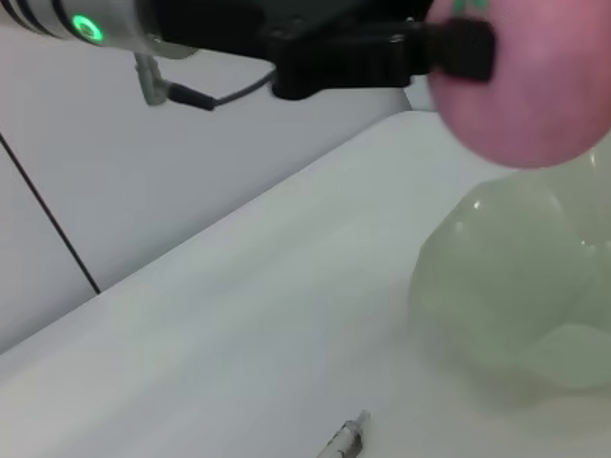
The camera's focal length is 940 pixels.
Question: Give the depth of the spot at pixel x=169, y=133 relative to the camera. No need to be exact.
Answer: About 88 centimeters.

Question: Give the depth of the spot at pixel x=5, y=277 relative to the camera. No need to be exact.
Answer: About 84 centimeters.

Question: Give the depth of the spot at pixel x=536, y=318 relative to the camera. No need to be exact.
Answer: About 50 centimeters.

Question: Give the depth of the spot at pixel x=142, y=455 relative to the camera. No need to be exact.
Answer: About 56 centimeters.

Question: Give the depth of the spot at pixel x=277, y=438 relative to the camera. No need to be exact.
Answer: About 51 centimeters.

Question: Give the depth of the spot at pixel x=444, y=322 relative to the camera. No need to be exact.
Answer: About 44 centimeters.

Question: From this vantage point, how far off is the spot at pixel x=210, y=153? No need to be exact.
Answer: The spot at pixel x=210, y=153 sits about 91 centimeters away.

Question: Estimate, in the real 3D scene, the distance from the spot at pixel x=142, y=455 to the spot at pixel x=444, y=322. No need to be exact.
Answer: My estimate is 22 centimeters.

